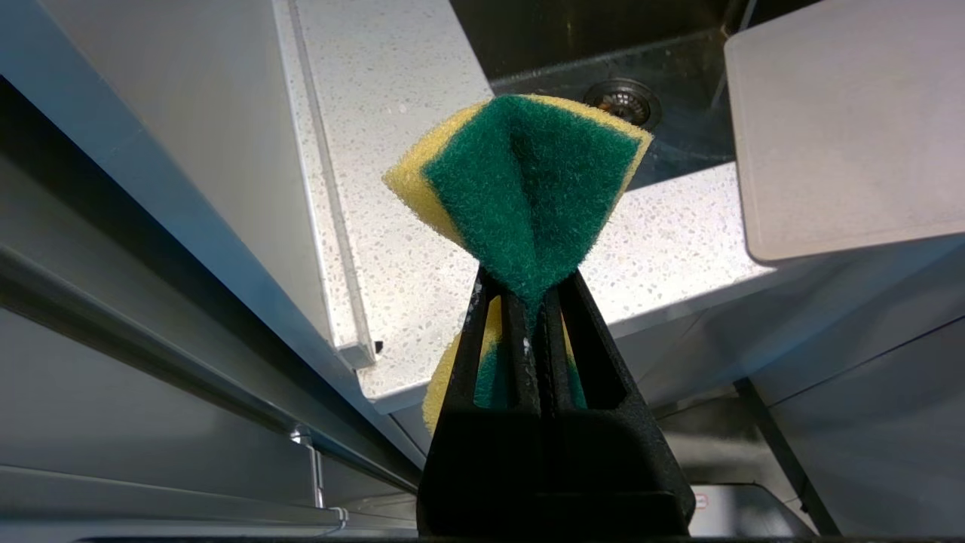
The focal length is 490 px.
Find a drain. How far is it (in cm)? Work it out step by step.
Location: (621, 96)
Endpoints: (594, 85), (660, 114)
Apparent size = sqrt((660 - 594)^2 + (114 - 85)^2) = 72 px
Real size ≈ 11.3 cm
Distance from the camera = focal length * real size / apparent size = 490 * 11.3 / 72 = 76.9 cm
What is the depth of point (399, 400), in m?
0.329
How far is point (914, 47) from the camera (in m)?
0.343
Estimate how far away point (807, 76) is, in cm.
38.5
